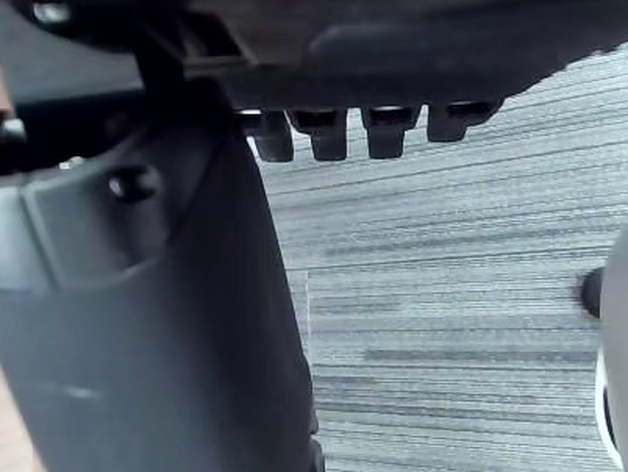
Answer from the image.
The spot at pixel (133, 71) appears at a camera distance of 2.0 in.
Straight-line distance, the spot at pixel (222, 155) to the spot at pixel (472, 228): 22.5 in.
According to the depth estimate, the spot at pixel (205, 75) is 2.5 in from the camera.
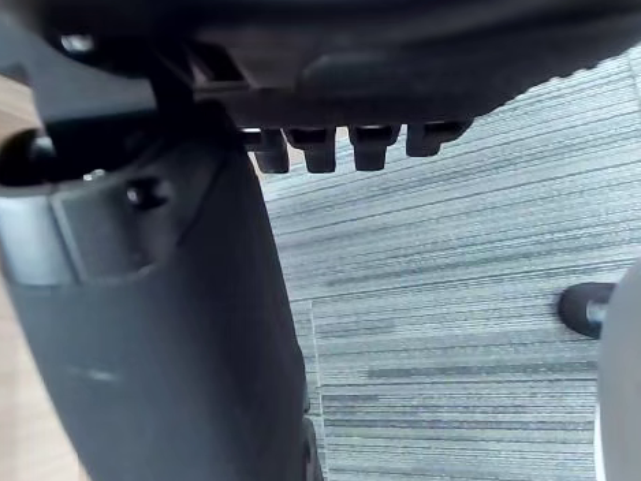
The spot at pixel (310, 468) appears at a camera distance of 3.5 in.
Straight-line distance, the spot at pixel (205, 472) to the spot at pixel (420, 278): 22.3 in.
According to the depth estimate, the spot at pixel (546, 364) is 21.0 in from the camera.
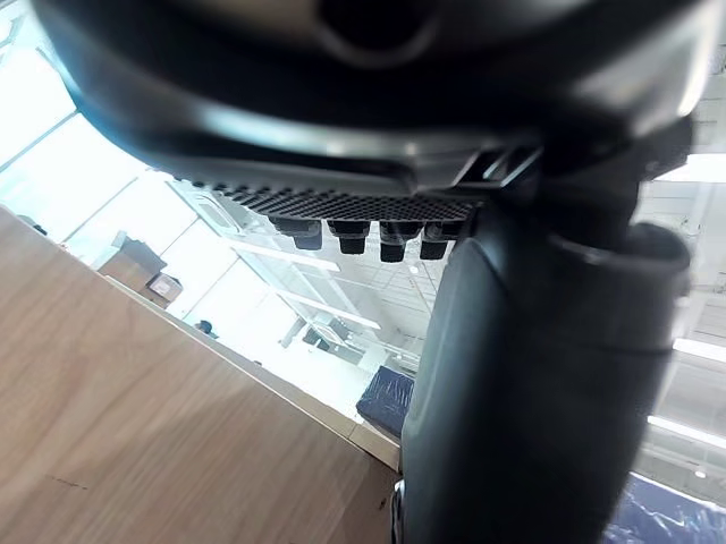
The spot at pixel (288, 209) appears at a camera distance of 3.0 in.
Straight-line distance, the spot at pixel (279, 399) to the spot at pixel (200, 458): 2.2 in.
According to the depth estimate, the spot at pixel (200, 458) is 8.0 in from the camera.
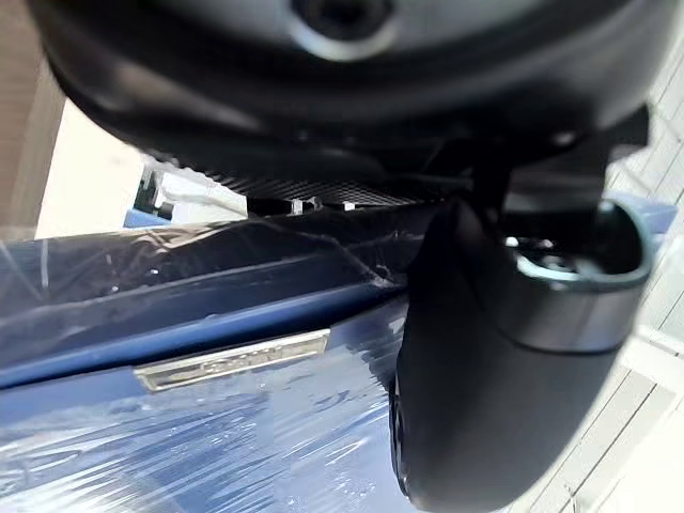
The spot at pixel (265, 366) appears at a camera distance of 2.5 in.
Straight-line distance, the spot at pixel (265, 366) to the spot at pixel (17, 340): 1.5 in.
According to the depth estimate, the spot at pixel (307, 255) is 2.4 in from the camera.
